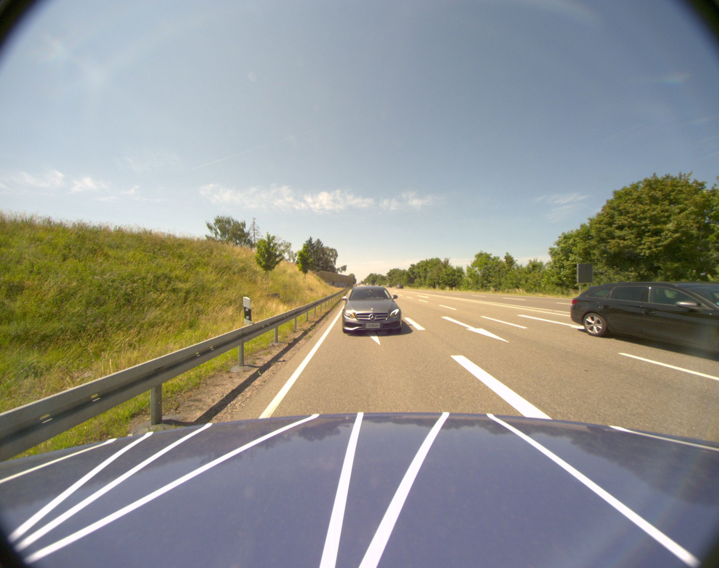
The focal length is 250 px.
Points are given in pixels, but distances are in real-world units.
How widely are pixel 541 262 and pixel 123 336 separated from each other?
1666 inches

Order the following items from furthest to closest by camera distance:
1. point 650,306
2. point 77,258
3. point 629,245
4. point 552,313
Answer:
1. point 629,245
2. point 77,258
3. point 552,313
4. point 650,306

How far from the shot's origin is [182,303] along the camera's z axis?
13706 mm

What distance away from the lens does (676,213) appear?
17.0 metres

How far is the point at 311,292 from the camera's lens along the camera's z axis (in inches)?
1130

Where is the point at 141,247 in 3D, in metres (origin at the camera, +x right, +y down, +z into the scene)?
(-13.49, -2.44, 15.51)

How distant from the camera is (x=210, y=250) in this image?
20235 mm

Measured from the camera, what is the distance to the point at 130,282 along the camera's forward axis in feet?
41.7

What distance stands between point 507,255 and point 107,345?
151 feet

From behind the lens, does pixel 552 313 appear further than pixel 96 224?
No

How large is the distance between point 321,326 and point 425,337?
4589 mm

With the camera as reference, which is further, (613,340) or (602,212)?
(602,212)

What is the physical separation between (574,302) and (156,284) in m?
18.8

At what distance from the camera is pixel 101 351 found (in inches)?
367

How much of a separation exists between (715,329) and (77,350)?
17081 mm

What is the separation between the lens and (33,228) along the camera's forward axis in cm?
1304

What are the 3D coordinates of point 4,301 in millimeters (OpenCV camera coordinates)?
(-13039, 519, 9234)

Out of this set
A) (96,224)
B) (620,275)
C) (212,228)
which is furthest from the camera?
(212,228)

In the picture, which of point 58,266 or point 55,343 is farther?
point 58,266

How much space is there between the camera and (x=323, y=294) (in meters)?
30.4

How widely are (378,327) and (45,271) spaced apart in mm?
14593

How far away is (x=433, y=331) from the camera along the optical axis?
8632mm

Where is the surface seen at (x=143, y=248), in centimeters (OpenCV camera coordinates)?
(-1286, -228, 1493)
